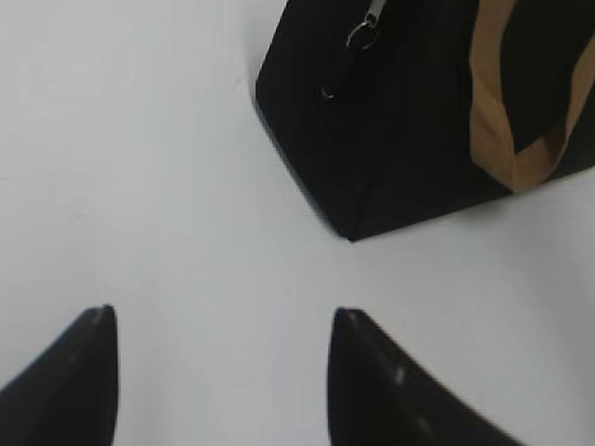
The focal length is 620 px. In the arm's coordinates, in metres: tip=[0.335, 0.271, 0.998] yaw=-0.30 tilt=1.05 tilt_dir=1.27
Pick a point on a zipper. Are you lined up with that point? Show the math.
Zipper: pixel (373, 17)
Spot straight below the gripper: below the picture
Error right in the picture ~ 0.087 m
Error up in the picture ~ 0.256 m
Picture right, in the arm's axes = (cos(yaw), sin(yaw)) = (cos(-0.30), sin(-0.30)) = (0.955, -0.296)
Picture up, in the arm's axes = (-sin(yaw), cos(yaw)) = (0.296, 0.955)
Move = error right * picture right + error up * picture up = 0.087 * (0.955, -0.296) + 0.256 * (0.296, 0.955) = (0.159, 0.219) m
Goal = tip + move = (0.335, 0.271) + (0.159, 0.219) = (0.494, 0.490) m
Length of the move = sqrt(0.159**2 + 0.219**2) = 0.271 m
Lined up (within 0.02 m)? 0.271 >= 0.02, so no
